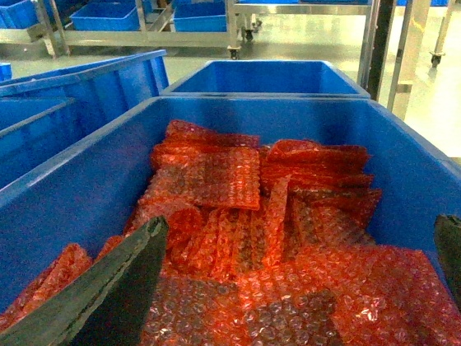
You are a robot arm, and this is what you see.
**Give the along-axis distance from the fingertip plane to the large blue bin @ (79, 197).**
Estimated 6.3 inches.

**How far to the side of the end effector does the large blue bin @ (79, 197) lie?**
7.3 inches left, roughly.

